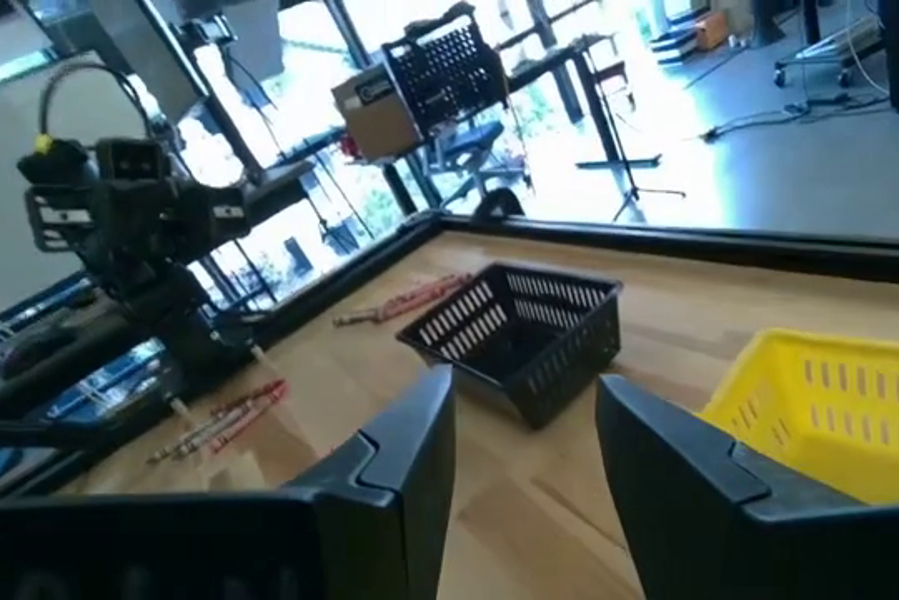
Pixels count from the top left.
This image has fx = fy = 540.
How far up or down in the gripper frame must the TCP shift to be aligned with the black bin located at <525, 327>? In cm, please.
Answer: down by 12.8
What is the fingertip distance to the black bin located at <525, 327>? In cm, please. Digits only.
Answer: 35.3
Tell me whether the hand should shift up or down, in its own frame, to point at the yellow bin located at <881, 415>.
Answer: down
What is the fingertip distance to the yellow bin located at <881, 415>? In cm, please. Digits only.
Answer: 19.7
